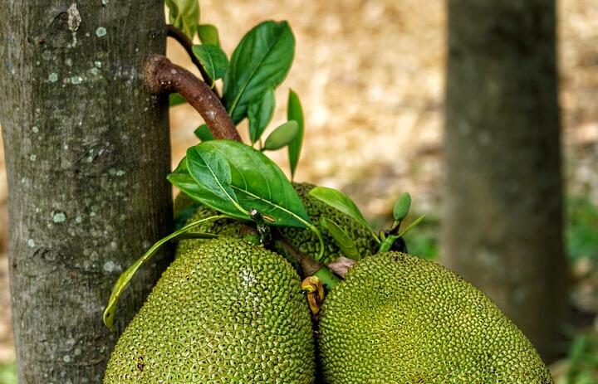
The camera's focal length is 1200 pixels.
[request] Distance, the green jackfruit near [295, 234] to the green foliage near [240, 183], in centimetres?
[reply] 8.8
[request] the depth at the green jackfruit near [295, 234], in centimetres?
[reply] 124.9
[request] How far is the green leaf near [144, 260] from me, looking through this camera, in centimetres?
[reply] 116.3
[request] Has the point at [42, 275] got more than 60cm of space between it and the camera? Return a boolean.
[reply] true
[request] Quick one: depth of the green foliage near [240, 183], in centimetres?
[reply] 120.6
